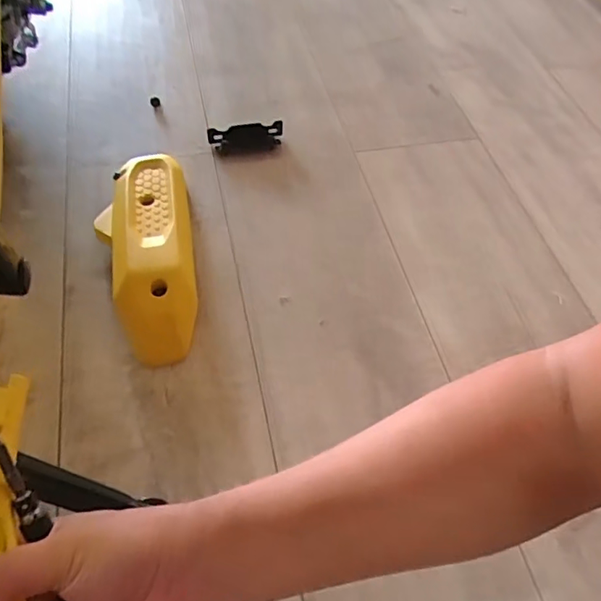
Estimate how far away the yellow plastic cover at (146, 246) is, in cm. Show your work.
Opposite edges: (135, 157), (162, 366)
Real span ≈ 25.1 cm
Span in pixels = sqrt((162 - 135)^2 + (366 - 157)^2) = 211 px
Focal length ≈ 520 px
Distance = focal length * real span / span in pixels = 520 * 25.1 / 211 = 61.9 cm
